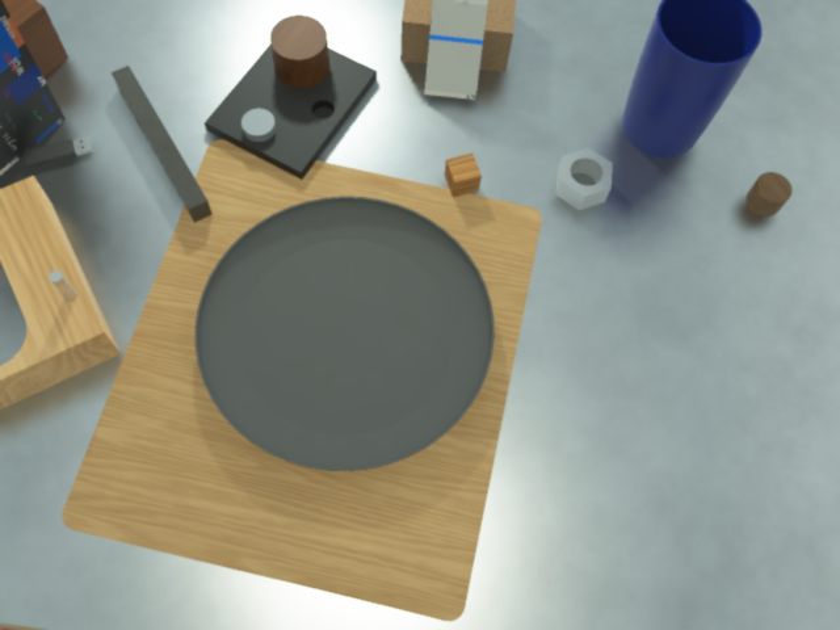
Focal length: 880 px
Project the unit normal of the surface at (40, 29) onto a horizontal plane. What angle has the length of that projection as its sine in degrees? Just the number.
90
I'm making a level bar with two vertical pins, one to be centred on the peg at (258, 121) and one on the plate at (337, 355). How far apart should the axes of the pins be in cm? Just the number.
18.3
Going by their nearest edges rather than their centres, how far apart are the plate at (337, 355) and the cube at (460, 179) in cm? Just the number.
3.5
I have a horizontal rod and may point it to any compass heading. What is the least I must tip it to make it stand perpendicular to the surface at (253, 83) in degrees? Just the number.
90
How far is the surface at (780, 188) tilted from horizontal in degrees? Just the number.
0
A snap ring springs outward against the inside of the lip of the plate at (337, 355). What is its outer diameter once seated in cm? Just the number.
20.4
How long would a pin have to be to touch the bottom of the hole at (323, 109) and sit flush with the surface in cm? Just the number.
0.9
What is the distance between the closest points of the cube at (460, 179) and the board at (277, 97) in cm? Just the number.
9.2
